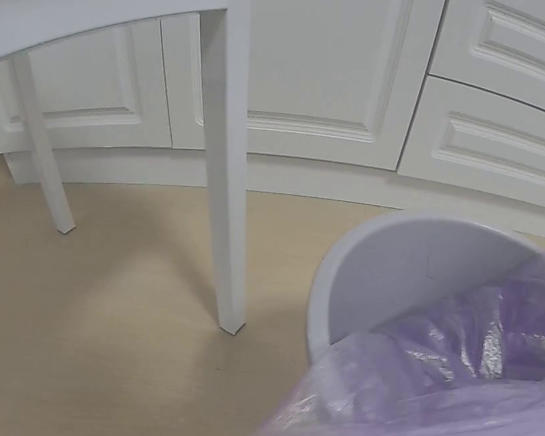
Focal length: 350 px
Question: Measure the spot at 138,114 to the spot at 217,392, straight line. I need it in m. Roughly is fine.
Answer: About 0.48 meters.

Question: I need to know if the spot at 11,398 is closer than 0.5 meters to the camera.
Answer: yes

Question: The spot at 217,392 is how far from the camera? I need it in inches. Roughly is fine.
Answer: Approximately 14 inches.

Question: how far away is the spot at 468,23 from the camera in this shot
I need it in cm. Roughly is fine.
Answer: 46 centimeters.

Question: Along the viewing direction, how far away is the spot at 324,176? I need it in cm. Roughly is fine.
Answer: 66 centimeters from the camera.

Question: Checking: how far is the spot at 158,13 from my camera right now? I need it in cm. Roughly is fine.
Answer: Roughly 17 centimeters from the viewpoint.

